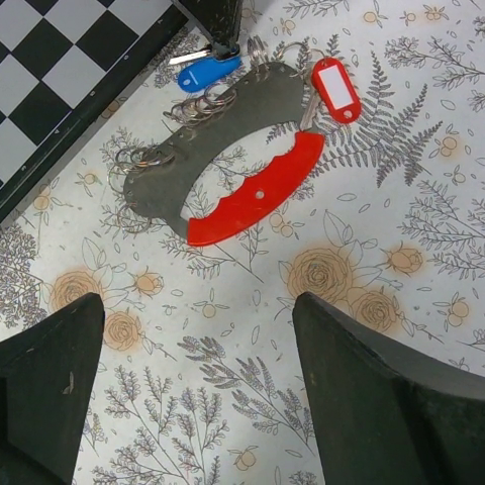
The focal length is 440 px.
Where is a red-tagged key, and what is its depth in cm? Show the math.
Pixel: (330, 81)
Opposite edges: (320, 59), (351, 122)
Size in the image = sqrt((351 - 320)^2 + (122 - 59)^2) = 70 px
Physical size: about 4.9 cm
Depth = focal length * physical size / size in the image = 440 * 4.9 / 70 = 30.8 cm
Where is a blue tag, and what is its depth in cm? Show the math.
Pixel: (209, 70)
Opposite edges: (179, 85), (238, 55)
Size in the image = sqrt((238 - 179)^2 + (85 - 55)^2) = 66 px
Physical size: about 4.8 cm
Depth = focal length * physical size / size in the image = 440 * 4.8 / 66 = 32.0 cm
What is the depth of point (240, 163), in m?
0.309
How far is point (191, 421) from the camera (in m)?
0.293
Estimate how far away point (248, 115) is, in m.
0.313
